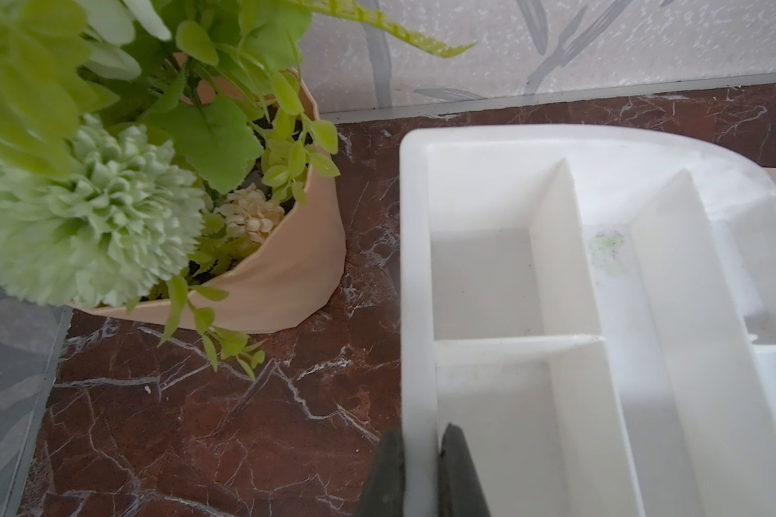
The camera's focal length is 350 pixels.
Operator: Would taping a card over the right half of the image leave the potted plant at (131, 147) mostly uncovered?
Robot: Yes
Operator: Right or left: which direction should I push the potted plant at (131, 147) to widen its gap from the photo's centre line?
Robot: Left
